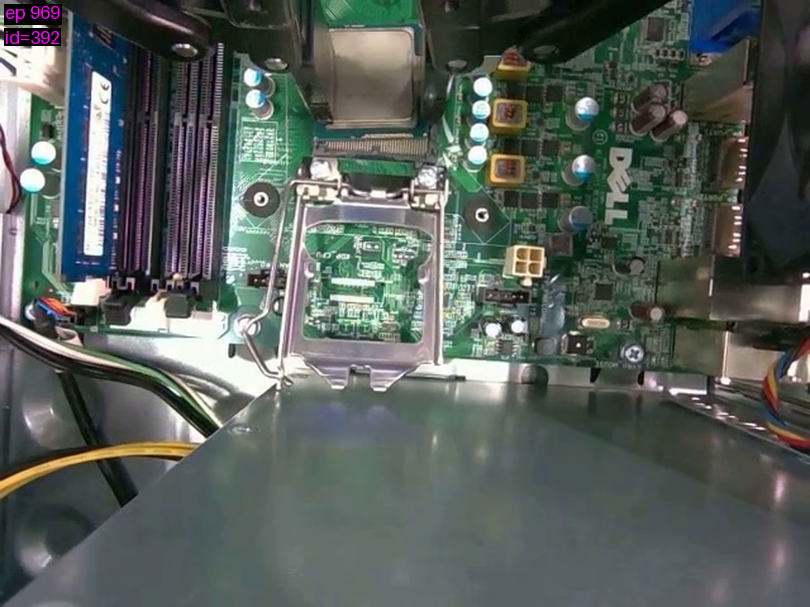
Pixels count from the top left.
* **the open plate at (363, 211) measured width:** 5 cm
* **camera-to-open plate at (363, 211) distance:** 17 cm
